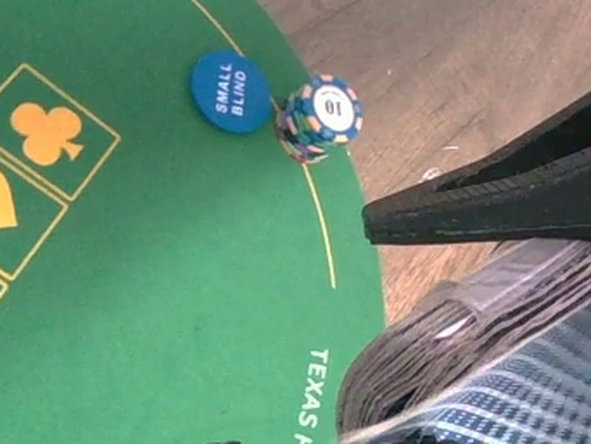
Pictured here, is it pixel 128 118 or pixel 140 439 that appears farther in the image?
pixel 128 118

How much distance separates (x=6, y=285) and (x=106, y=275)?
44 millimetres

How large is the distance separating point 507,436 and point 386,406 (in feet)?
0.085

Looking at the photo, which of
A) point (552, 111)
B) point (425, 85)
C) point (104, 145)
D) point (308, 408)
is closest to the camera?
point (104, 145)

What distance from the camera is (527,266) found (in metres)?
0.112

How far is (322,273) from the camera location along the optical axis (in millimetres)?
387

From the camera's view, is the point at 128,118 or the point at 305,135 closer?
the point at 128,118

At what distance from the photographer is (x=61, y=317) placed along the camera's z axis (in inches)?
11.93

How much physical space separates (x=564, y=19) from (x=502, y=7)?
92mm

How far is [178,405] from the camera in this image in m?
0.321

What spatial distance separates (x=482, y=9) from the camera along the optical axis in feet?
1.791

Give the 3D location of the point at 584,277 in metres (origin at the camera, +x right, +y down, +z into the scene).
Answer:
(0.048, 0.009, 0.110)

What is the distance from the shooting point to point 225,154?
0.373 meters

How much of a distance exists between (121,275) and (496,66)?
35.6 centimetres

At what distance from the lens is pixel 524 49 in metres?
0.565

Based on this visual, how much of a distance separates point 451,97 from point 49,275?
1.036 feet

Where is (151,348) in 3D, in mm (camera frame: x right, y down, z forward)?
(-68, 60, 322)

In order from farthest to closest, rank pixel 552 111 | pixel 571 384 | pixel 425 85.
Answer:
pixel 552 111
pixel 425 85
pixel 571 384

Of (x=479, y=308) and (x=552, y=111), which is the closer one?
(x=479, y=308)

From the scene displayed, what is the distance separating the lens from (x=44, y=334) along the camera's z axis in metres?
0.297

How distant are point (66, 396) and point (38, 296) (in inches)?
1.78

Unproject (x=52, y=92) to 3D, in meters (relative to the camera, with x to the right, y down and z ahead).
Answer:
(-0.115, -0.062, 0.328)

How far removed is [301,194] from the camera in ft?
1.291
